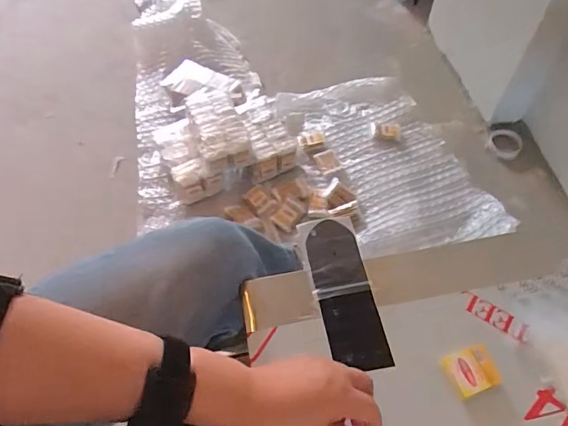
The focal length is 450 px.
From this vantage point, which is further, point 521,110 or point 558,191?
point 521,110

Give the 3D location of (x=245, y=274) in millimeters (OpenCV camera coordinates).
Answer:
(-44, 71, 516)

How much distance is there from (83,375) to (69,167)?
104.3 cm

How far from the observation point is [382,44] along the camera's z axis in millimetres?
1463

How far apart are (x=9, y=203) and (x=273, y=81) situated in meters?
0.830

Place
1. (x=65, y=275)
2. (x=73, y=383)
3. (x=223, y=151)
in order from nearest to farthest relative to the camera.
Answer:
(x=73, y=383)
(x=65, y=275)
(x=223, y=151)

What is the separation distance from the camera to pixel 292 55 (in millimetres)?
1404

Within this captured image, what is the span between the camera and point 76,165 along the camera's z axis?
4.026 feet

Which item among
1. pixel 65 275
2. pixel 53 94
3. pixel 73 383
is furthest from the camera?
pixel 53 94

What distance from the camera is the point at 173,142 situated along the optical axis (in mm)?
1140

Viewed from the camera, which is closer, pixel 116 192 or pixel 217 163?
pixel 217 163

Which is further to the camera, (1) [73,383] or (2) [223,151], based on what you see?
(2) [223,151]

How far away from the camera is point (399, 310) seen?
494mm

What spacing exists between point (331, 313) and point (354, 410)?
132 mm

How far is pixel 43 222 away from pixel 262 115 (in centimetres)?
61.6

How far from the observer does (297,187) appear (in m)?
1.132

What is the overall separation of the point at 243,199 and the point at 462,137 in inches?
23.81

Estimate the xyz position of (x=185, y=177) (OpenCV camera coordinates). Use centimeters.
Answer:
(-23.5, -8.5, 107.4)

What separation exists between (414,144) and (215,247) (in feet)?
2.753

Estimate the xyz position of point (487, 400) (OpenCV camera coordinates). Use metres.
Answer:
(0.199, 0.183, 0.439)

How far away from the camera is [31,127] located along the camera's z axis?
1282 mm

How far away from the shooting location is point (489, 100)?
1.211m

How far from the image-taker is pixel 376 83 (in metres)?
1.297
